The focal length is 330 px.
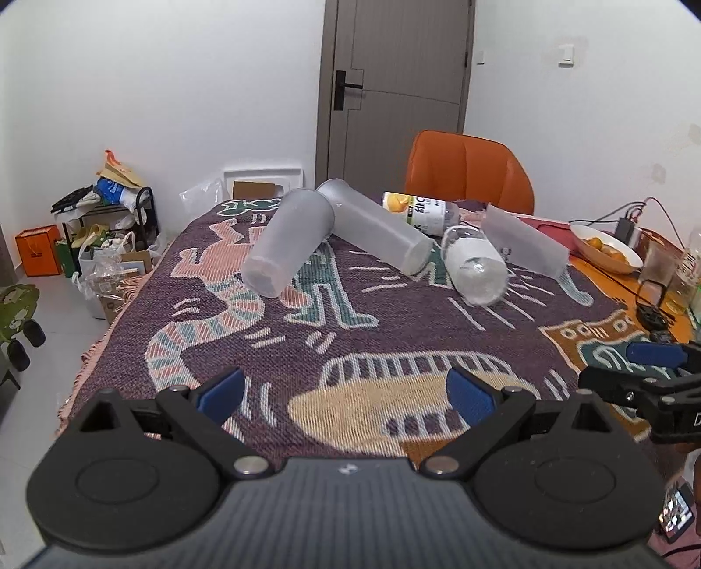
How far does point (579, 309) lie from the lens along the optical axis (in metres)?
0.37

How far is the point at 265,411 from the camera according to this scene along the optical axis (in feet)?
0.73

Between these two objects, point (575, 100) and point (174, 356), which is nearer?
point (174, 356)

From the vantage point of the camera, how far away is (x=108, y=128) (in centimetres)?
131.8

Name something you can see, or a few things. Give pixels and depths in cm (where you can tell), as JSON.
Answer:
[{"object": "orange-label bottle", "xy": [419, 208], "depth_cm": 48.7}, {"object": "clear water bottle", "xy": [476, 269]}, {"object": "orange chair", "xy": [469, 173], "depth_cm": 92.7}]

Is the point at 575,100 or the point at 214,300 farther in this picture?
the point at 575,100

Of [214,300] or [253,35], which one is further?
[253,35]

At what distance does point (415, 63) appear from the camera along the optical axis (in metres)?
1.44

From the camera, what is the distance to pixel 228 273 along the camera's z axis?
0.37 m

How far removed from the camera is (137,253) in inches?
45.43

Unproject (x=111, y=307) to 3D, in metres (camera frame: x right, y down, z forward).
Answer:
(-0.926, 0.065, 1.038)

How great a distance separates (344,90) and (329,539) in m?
1.82

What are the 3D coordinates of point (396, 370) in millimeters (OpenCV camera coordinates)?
(41, 68, 271)

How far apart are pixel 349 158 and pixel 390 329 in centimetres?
159.0

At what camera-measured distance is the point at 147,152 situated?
146.7 cm

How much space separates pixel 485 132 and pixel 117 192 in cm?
197.7

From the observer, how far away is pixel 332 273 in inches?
15.51

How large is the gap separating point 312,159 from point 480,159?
1.03m
